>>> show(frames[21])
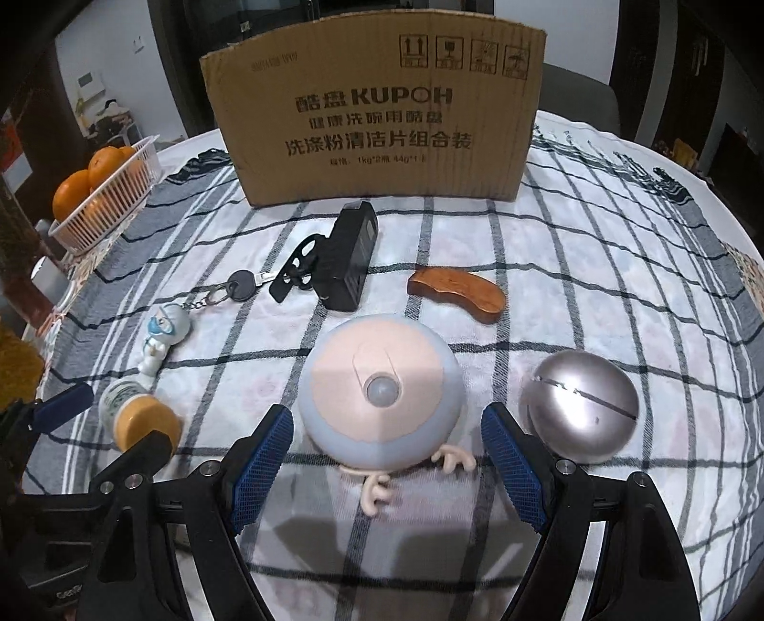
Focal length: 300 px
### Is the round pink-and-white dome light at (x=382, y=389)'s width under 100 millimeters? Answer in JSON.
{"result": true}

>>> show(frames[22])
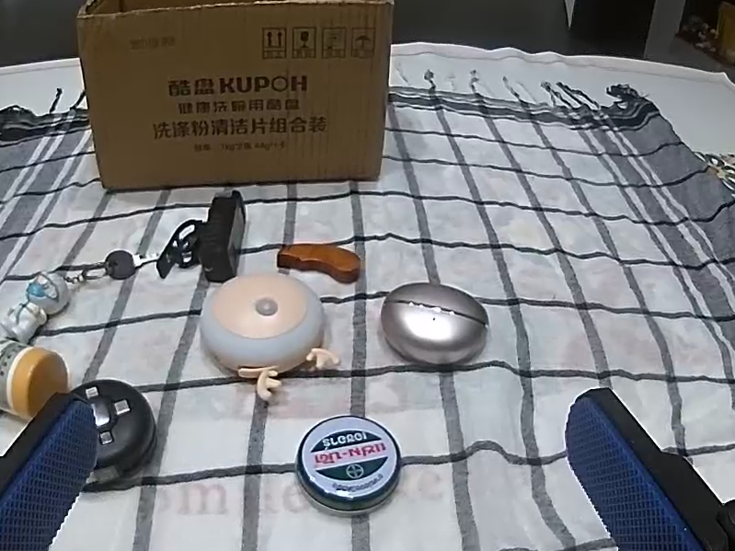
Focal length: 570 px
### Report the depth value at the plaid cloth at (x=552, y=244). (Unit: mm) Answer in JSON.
{"result_mm": 409}

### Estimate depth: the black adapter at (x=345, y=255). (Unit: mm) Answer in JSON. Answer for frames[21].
{"result_mm": 153}

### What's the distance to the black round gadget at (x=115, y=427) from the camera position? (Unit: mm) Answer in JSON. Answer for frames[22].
{"result_mm": 248}

